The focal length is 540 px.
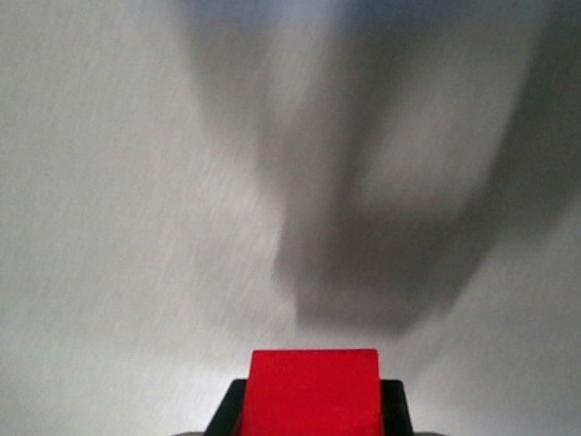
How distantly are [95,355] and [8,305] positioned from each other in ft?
0.117

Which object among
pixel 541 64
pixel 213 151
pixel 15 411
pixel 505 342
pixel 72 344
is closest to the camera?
pixel 541 64

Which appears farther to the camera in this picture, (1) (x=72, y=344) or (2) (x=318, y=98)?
(1) (x=72, y=344)

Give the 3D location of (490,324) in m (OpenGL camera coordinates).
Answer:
(0.060, -0.032, -0.156)

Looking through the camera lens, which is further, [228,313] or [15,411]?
[15,411]

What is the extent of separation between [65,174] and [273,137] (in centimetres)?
5.9

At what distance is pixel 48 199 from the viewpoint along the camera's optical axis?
6.02 inches

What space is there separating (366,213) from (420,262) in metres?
0.023

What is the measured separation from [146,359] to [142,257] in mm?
60

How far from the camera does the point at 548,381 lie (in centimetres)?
17.1

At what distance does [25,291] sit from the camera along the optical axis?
18.8 centimetres

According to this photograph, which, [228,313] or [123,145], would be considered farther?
[228,313]

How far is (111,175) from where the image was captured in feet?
0.467

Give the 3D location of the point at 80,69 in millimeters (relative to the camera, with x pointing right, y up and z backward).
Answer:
(-46, 32, -122)

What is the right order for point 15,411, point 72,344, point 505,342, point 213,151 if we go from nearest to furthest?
point 213,151 < point 505,342 < point 72,344 < point 15,411

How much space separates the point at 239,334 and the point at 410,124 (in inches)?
3.96

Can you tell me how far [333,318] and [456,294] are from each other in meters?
0.039

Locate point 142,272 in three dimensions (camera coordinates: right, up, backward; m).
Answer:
(-0.045, -0.017, -0.168)

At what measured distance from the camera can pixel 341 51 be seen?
0.350ft

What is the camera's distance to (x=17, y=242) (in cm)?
16.9

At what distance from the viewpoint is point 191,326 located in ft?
0.606

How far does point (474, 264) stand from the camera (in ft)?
0.458

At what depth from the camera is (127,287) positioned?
176 millimetres
